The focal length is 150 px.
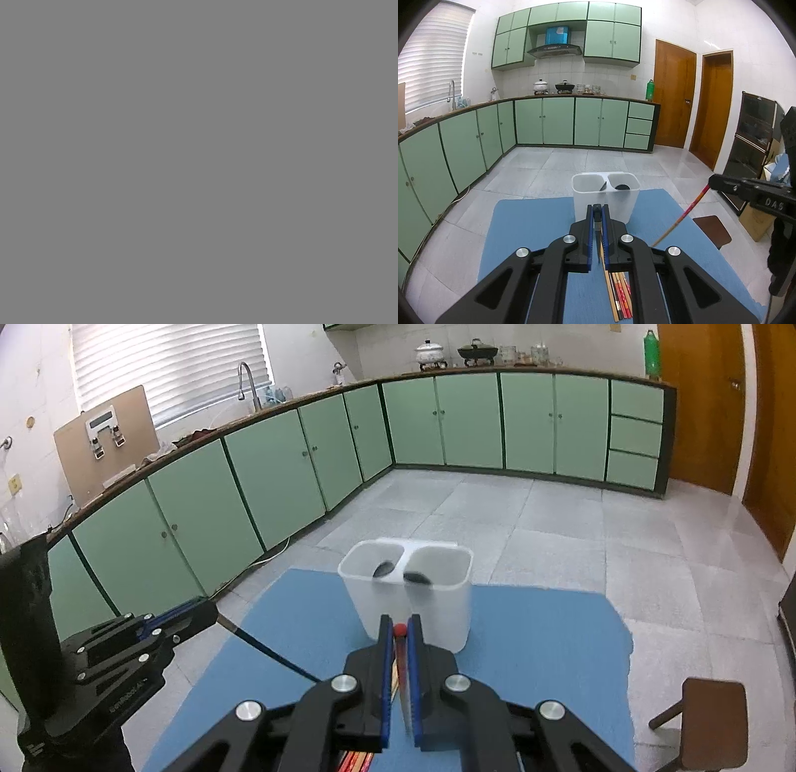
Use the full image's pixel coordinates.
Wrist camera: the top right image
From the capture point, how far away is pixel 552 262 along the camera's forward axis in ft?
0.188

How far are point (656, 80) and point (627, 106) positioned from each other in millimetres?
953

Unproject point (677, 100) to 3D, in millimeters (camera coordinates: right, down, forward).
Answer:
(1477, -1260, 2301)

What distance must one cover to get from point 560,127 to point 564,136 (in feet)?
0.442

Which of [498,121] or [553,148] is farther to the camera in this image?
[553,148]

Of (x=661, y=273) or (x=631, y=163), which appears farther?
(x=631, y=163)

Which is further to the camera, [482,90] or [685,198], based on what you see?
[482,90]

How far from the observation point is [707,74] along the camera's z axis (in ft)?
6.048

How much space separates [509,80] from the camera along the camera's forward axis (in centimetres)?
209.4

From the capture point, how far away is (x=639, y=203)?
0.462m

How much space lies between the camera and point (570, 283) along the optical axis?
0.233m

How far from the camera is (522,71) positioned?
2043mm

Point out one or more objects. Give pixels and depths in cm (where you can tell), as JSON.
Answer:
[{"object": "dark cabinet", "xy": [753, 149]}, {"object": "blue mat", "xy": [537, 224], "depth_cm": 35.8}, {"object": "black chopstick", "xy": [597, 219]}, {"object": "white two-compartment holder", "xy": [605, 199], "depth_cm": 31.3}]

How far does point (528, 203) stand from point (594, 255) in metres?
0.256

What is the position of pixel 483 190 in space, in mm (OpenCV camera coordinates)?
(-1094, 202, 1167)

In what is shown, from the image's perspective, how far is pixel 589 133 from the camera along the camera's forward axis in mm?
2111

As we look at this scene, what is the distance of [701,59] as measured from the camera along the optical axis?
5.792 ft

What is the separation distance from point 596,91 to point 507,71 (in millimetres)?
1781
